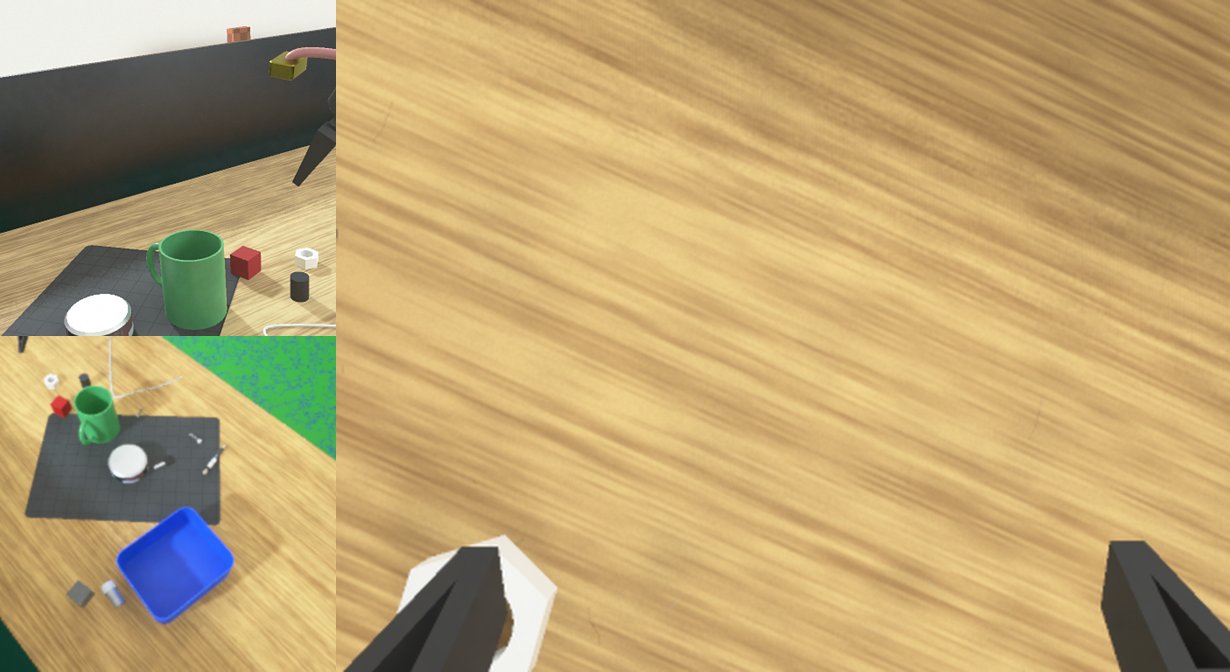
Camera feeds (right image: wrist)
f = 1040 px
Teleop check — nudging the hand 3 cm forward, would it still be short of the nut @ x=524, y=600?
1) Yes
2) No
1) Yes
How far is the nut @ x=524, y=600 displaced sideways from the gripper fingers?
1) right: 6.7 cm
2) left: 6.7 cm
2) left: 6.7 cm
